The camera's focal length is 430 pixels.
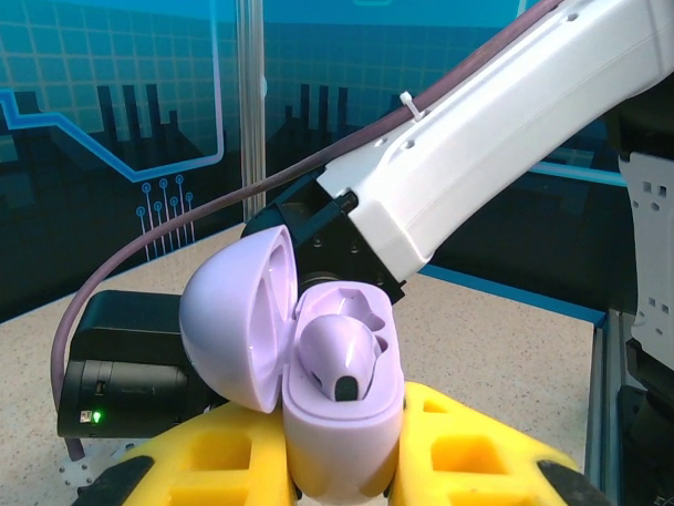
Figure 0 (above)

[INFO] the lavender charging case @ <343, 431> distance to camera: 2.4 inches
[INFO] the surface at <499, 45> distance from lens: 8.2 inches
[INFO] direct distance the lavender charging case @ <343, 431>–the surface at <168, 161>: 32.0 inches
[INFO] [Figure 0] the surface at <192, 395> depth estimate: 8.1 inches
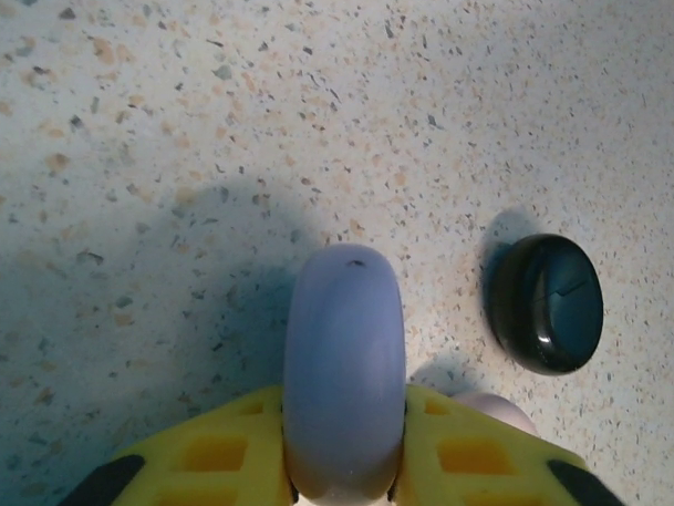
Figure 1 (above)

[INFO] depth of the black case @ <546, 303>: 5.4 inches
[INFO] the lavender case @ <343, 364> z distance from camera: 2.5 inches
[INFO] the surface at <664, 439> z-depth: 8.5 inches
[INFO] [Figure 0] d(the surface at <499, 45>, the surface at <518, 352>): 18.4 inches
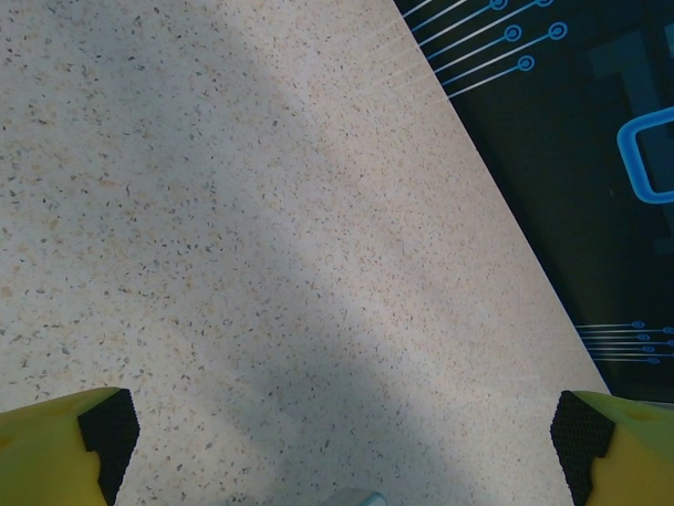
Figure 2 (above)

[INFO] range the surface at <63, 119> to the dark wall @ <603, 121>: 20.8 inches
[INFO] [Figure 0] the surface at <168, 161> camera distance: 31.0 inches
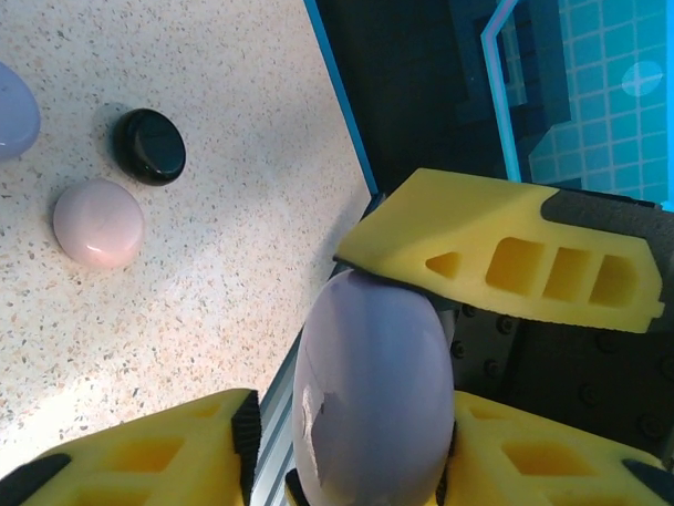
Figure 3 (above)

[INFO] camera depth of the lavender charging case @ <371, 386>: 2.6 inches
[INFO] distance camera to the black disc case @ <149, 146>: 10.5 inches
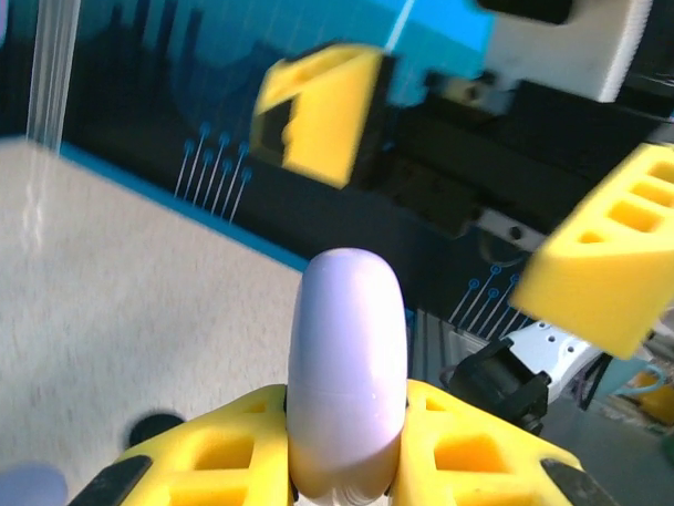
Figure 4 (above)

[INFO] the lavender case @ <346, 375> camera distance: 2.5 inches
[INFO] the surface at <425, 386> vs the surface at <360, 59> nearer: the surface at <425, 386>
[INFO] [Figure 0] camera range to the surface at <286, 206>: 8.8 inches
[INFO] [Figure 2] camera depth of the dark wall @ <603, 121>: 19.2 inches
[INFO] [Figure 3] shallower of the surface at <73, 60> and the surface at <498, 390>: the surface at <498, 390>
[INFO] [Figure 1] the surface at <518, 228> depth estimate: 6.5 inches
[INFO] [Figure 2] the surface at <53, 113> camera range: 8.3 inches
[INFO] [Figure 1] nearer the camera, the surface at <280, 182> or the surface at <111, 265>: the surface at <111, 265>
